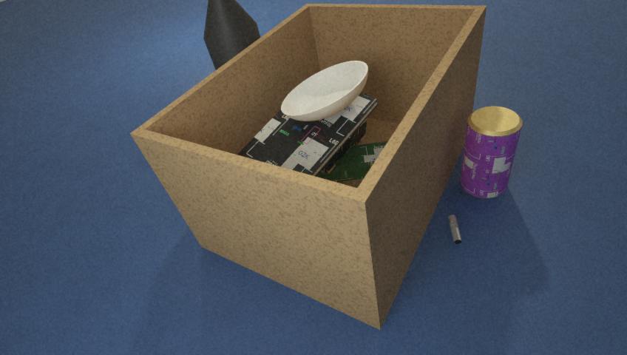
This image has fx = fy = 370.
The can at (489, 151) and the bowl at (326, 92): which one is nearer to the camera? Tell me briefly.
The can is nearer.

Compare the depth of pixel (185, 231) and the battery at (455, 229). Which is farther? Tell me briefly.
Pixel (185, 231) lies farther out.

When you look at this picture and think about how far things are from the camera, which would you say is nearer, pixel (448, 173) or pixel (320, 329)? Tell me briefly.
It's pixel (320, 329).

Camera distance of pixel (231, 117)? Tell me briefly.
I'd estimate 54.7 cm.

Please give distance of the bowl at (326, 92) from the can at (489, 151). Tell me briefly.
Straight line: 24.3 cm.

